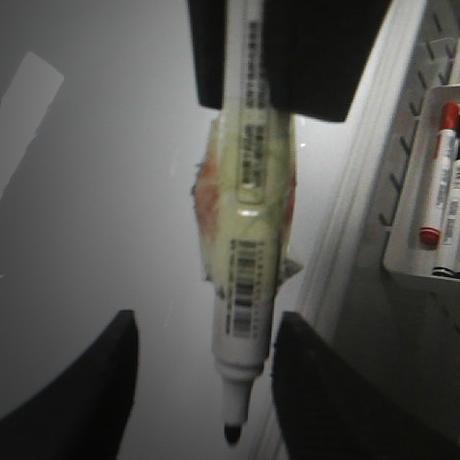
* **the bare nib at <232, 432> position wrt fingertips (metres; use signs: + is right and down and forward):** +0.01, +0.03, +0.00
